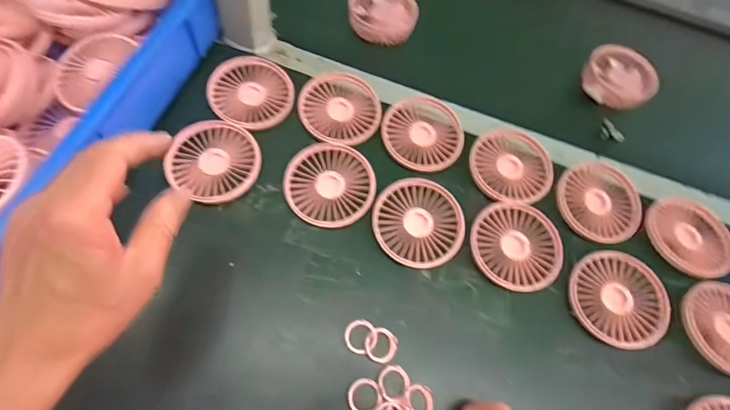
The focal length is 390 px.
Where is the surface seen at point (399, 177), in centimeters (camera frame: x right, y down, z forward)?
(3.5, -2.8, 40.8)

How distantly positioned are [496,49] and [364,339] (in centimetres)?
67.5

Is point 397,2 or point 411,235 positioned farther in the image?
point 397,2

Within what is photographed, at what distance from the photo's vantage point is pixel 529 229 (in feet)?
1.30

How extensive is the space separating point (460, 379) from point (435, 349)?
0.03m

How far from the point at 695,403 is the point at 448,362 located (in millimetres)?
216

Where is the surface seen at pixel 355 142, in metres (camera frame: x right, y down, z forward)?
(-0.010, -0.067, 0.423)

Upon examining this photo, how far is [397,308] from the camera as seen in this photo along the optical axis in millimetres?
364

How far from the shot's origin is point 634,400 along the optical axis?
35.1 centimetres

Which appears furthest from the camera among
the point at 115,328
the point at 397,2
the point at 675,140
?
the point at 675,140

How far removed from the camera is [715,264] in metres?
0.40

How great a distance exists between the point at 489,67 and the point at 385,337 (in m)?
0.65

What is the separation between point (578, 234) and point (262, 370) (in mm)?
325

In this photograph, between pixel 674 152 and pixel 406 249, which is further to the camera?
pixel 674 152

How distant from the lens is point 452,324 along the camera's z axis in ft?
1.20

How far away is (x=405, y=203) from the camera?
1.293 feet

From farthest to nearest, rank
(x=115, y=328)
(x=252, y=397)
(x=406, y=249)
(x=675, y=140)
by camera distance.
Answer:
(x=675, y=140) > (x=406, y=249) > (x=252, y=397) > (x=115, y=328)

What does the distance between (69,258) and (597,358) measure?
415 millimetres

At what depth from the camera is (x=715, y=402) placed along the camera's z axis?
1.123 feet

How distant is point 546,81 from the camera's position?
2.319 ft

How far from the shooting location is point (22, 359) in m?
0.19

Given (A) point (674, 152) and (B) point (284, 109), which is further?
(A) point (674, 152)

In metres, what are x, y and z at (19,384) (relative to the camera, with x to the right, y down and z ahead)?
(-0.169, 0.087, 0.192)
